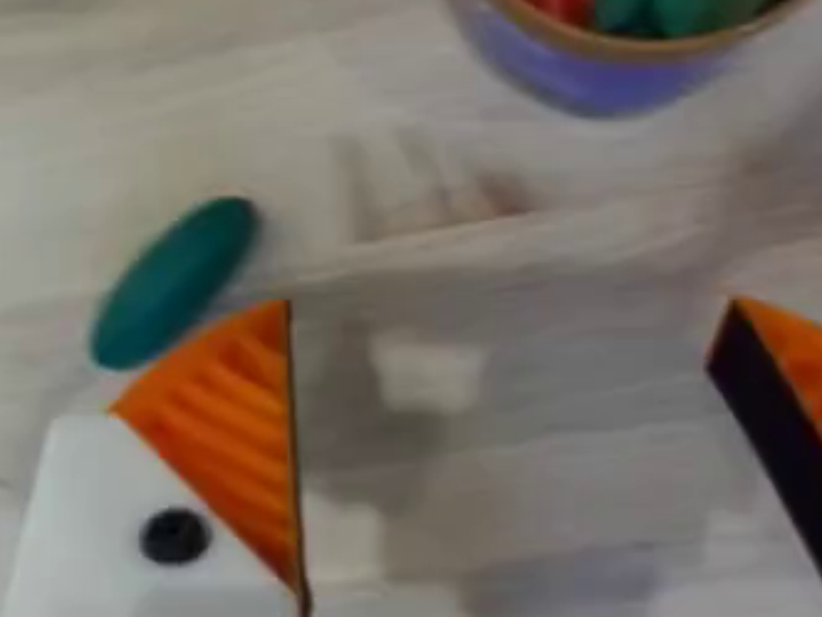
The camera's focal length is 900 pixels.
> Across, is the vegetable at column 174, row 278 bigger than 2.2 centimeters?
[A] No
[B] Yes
[B] Yes
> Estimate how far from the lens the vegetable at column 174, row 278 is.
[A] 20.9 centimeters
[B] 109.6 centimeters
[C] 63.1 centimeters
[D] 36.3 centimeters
[D] 36.3 centimeters
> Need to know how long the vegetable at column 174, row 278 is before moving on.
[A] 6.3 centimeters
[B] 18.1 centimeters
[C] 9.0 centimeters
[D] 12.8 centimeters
[C] 9.0 centimeters
